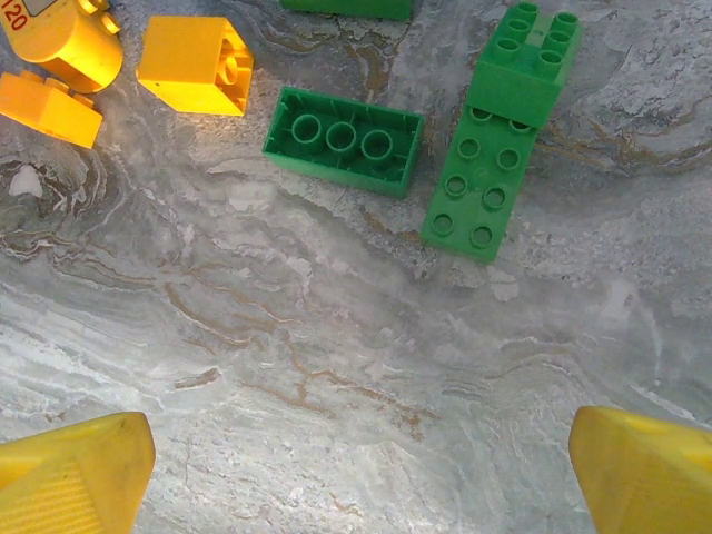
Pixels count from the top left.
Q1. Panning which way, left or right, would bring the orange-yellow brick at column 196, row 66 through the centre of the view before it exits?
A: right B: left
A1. B

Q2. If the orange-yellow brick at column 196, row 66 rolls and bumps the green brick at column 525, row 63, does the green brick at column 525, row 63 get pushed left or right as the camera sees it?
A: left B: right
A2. B

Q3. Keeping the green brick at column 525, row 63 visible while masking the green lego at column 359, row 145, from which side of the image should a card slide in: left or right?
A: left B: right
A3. A

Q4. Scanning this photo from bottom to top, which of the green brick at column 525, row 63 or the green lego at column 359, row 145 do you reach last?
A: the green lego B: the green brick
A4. B

